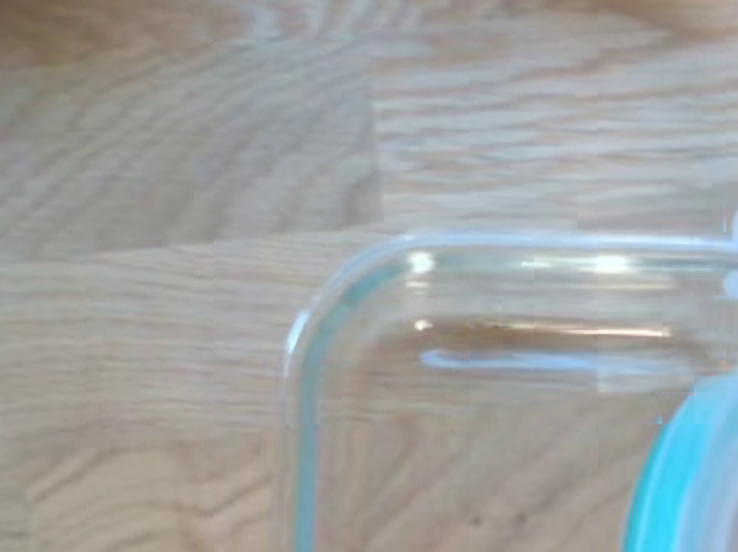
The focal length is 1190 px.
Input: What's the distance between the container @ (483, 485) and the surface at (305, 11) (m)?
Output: About 0.134 m
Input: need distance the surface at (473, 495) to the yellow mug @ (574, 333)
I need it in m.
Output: I can't see the yellow mug here.
